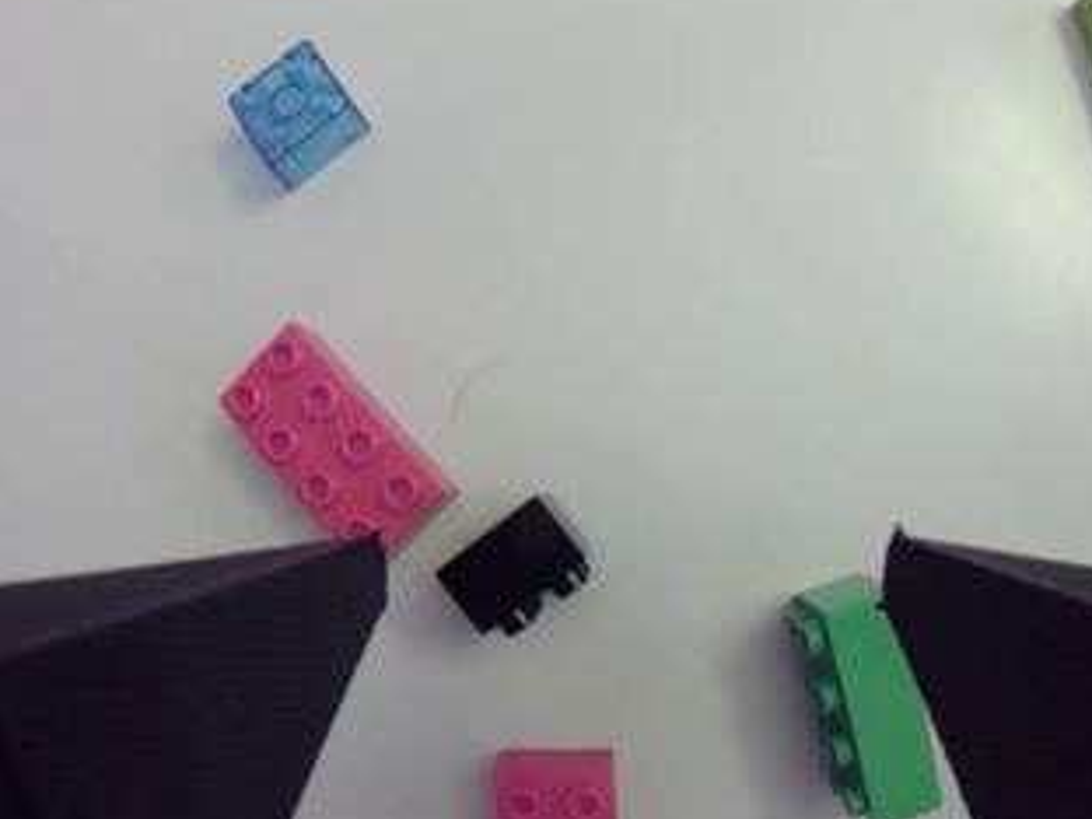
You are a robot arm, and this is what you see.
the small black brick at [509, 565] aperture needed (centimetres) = 2.1
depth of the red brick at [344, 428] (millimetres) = 193
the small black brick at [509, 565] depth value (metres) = 0.177
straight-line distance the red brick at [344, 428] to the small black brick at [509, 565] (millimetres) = 56
